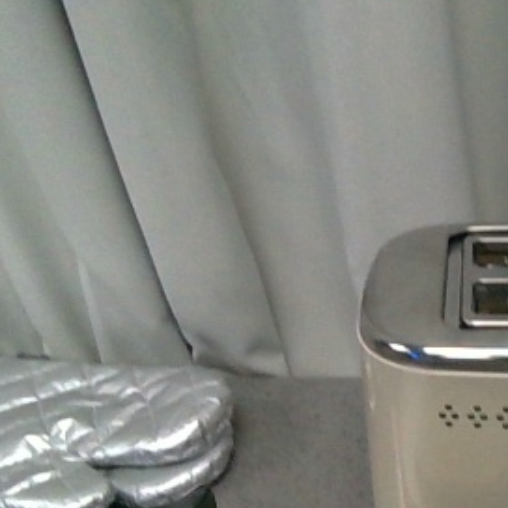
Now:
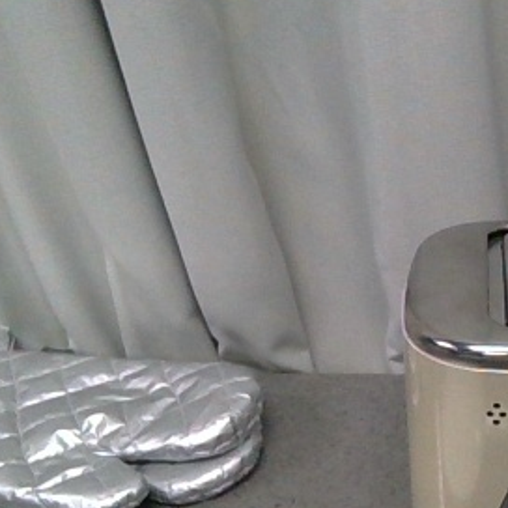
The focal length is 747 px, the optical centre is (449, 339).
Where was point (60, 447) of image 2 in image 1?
[29, 452]
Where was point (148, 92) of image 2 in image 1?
[114, 98]
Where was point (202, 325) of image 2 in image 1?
[176, 330]
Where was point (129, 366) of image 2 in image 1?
[101, 372]
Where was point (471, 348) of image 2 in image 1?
[424, 350]
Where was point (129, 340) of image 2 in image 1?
[104, 345]
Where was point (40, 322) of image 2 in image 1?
[14, 328]
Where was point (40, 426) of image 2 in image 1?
[9, 432]
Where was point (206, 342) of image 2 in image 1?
[180, 347]
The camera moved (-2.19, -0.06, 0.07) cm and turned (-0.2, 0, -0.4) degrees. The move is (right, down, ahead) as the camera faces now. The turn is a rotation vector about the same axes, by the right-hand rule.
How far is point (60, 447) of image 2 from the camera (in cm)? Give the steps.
Match in image 1: (29, 452)
Lens distortion: small
Corrected for the turn = (29, 452) rotated by (0.2, 0, 0.4) degrees = (28, 446)
Shift in x = 28 - 60 = -32 px
Pixels from centre = 28 - 449 = -421 px
Depth = (focal length · move right - pixels from centre · move ahead) / shift = (747 · (-2.19) - (-421) · 0.07) / (-32) = (-1635.93 - (-29.47)) / (-32) = -1606.46 / (-32) = 50.2 cm
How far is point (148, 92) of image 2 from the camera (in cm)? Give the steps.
Match in image 1: (114, 98)
Lens distortion: small
Corrected for the turn = (114, 98) rotated by (0.2, 0, 0.4) degrees = (115, 93)
Shift in x = 115 - 148 = -33 px
Pixels from centre = 115 - 449 = -334 px
Depth = (focal length · move right - pixels from centre · move ahead) / shift = (747 · (-2.19) - (-334) · 0.07) / (-33) = (-1635.93 - (-23.38)) / (-33) = -1612.55 / (-33) = 48.9 cm
